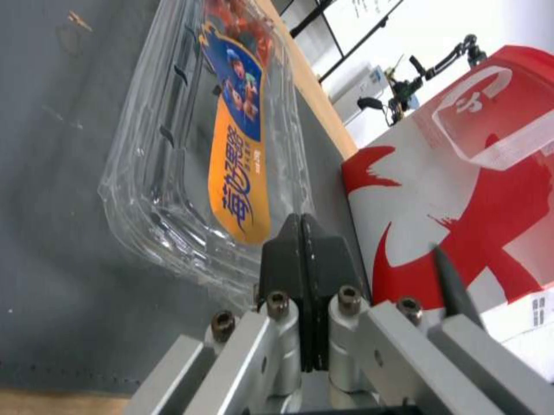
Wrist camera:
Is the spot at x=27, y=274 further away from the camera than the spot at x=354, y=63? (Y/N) N
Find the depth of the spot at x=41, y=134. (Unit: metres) 0.100
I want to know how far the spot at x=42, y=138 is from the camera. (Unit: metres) 0.100
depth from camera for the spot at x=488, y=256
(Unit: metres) 0.301
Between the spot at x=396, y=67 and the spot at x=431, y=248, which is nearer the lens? spot at x=431, y=248
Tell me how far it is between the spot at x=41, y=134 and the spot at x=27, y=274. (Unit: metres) 0.041
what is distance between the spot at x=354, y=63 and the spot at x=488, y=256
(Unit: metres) 2.814
